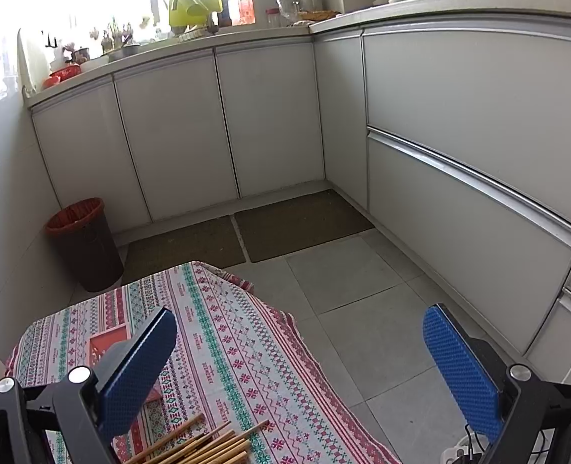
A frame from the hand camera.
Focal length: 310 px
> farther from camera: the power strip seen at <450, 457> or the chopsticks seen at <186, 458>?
The power strip.
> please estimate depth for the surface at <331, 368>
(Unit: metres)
0.687 metres.
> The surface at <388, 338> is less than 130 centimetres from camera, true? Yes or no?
Yes.
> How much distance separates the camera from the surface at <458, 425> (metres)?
0.484 metres.
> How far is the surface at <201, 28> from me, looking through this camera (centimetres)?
128.2 centimetres.
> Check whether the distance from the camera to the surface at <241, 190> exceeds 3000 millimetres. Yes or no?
No.
